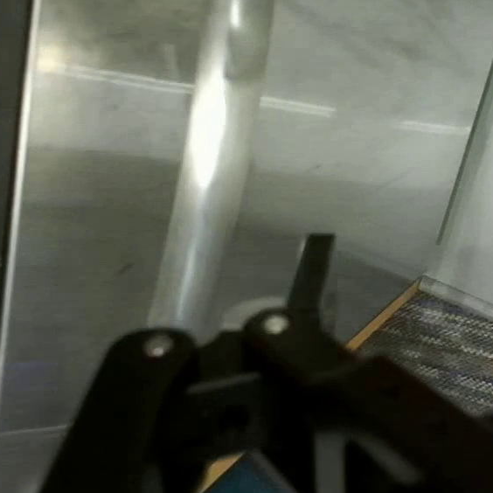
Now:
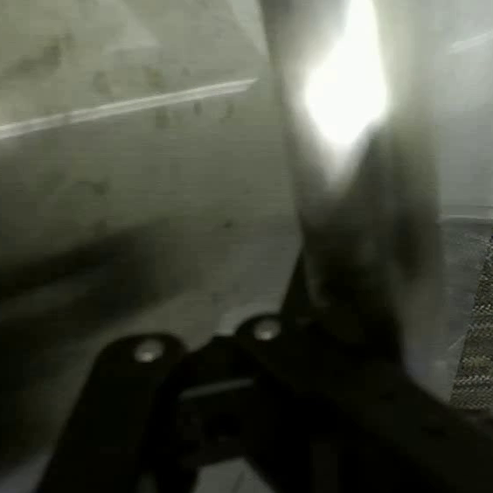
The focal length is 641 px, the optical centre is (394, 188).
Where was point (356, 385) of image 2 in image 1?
on the gripper
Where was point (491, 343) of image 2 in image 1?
hidden
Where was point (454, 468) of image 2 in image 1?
on the gripper
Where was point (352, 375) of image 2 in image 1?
on the gripper
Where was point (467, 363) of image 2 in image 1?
hidden
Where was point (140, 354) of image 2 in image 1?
on the gripper
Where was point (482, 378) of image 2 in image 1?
hidden
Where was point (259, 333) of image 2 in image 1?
on the gripper
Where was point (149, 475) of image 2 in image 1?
on the gripper
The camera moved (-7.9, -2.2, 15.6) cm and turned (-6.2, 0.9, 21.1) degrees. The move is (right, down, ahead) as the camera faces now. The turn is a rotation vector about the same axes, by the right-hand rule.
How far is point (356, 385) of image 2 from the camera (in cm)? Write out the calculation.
Match in image 1: it moves with the camera, so can't triangulate
Estimated depth ≈ 9.4 cm
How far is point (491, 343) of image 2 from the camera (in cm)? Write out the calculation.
Match in image 1: hidden, so can't triangulate
Estimated depth ≈ 103.9 cm
